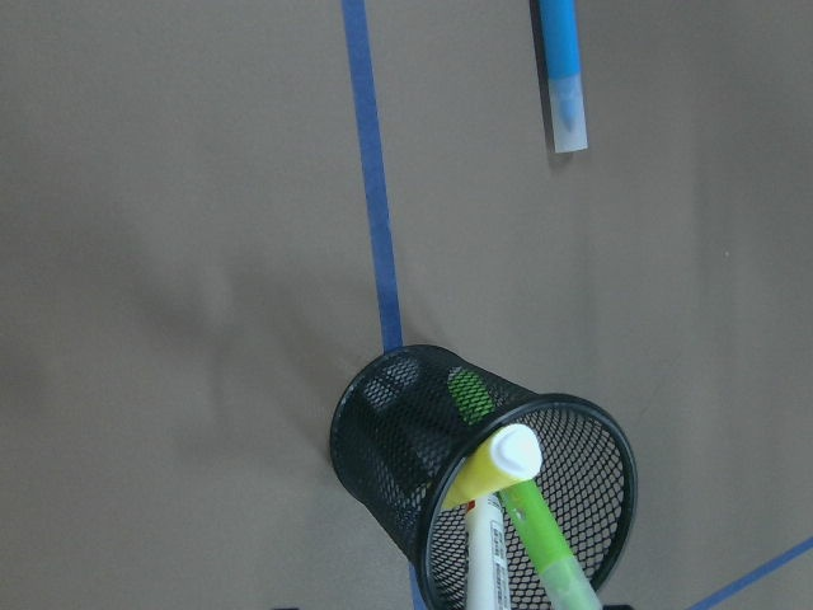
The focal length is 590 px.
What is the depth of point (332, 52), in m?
0.238
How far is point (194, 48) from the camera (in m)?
0.216
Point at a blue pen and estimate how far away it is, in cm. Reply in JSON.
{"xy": [560, 32], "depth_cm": 27.0}
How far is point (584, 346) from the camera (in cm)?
32.2
